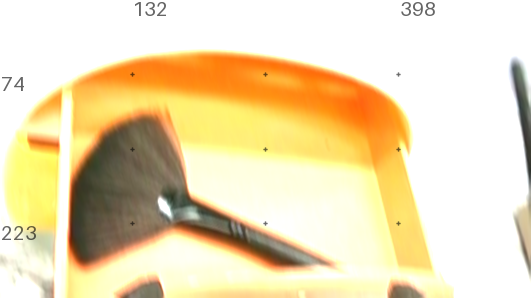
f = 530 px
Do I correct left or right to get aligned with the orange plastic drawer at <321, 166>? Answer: right
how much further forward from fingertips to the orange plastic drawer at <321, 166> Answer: It's 0.148 meters.
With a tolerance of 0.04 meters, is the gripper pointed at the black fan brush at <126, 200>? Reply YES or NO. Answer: NO
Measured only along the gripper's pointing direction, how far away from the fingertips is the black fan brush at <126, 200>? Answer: Looks like 0.081 meters.
